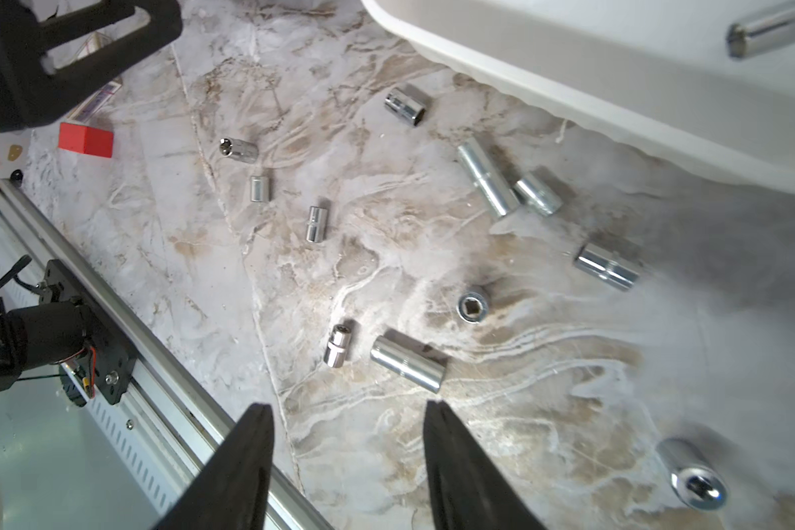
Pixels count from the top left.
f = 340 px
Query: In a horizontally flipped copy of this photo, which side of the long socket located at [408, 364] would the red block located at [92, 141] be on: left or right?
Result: Right.
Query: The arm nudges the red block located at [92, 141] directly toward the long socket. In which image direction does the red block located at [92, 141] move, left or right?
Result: Right.
